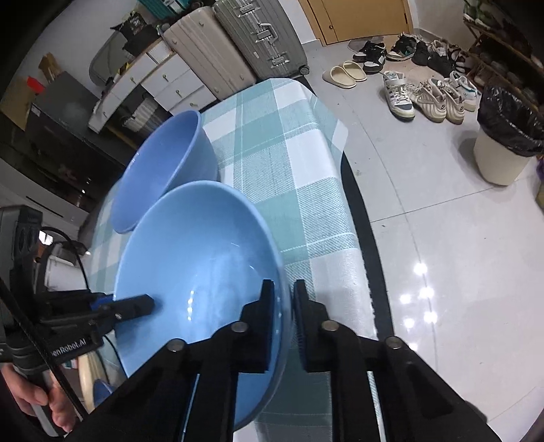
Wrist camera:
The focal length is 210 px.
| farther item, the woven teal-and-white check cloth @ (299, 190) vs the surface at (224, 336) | woven teal-and-white check cloth @ (299, 190) |
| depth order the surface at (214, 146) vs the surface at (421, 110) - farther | surface at (421, 110) |
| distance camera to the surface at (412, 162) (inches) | 23.3 |
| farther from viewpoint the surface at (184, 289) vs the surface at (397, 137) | surface at (397, 137) |
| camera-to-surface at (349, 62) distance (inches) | 32.9 |
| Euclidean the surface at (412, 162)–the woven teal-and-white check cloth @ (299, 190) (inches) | 24.7 |
